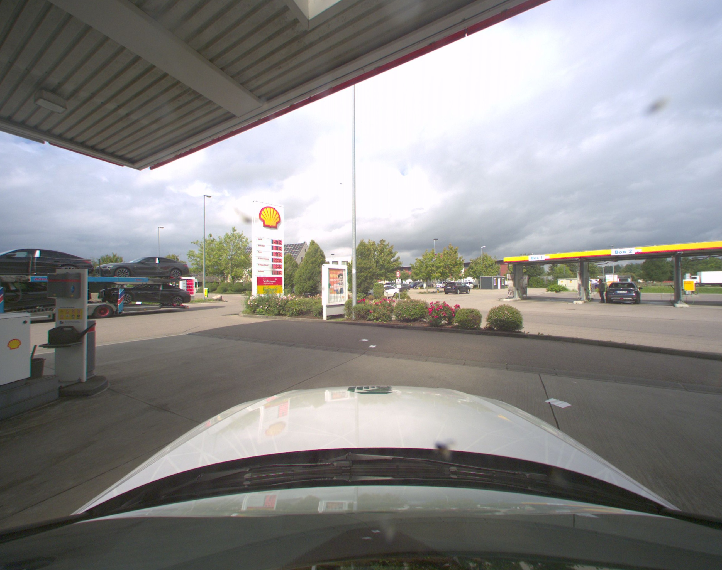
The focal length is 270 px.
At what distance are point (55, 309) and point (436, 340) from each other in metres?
7.55

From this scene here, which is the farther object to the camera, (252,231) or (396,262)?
(396,262)

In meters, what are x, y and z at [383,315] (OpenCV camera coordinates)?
(0.70, 1.29, 10.93)

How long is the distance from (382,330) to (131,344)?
7.62 m

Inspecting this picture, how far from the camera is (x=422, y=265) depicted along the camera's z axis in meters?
37.7

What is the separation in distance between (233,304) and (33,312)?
77.6ft

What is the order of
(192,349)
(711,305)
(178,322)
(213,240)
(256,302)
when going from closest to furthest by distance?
(192,349)
(178,322)
(256,302)
(711,305)
(213,240)

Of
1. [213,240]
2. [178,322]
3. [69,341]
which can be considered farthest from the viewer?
[213,240]

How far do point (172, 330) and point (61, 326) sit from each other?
7111 millimetres

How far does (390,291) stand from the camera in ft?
98.0

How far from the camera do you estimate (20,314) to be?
3.39m

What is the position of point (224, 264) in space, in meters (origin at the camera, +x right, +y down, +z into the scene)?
(-31.41, -4.21, 59.79)

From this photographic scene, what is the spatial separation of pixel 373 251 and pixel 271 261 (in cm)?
1498

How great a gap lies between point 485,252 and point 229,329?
53.6 metres

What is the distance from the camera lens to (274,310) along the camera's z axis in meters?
14.4

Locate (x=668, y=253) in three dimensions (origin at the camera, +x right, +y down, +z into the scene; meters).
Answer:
(21.50, -2.12, 19.22)

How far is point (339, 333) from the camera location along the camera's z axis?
9033mm

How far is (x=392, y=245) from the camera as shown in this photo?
3159 cm

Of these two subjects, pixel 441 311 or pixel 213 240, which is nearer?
pixel 441 311

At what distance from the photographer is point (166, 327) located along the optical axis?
1148cm

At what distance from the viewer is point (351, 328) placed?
9968 mm

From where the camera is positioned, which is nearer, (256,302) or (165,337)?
(165,337)

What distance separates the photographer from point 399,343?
720cm
